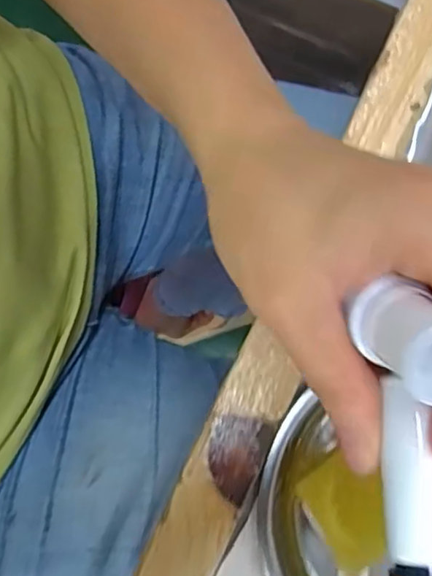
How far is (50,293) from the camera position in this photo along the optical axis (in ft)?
1.137

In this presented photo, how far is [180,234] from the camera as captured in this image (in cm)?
45.0

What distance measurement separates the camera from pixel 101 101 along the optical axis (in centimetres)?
40.3

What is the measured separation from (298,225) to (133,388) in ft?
0.918

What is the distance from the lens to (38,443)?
39.0cm

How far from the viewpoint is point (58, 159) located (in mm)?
353

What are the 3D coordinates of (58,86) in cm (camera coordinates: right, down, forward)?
(-10.5, -13.6, 37.9)

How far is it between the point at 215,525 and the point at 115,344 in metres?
0.199

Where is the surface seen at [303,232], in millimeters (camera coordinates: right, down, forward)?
(25, -16, 161)

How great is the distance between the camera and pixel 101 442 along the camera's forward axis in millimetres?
398

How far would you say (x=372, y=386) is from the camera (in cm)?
17.4

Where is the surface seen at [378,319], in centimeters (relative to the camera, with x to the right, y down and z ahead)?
(4.7, 0.8, 16.6)

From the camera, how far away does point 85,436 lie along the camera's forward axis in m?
0.399

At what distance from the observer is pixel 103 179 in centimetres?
39.9
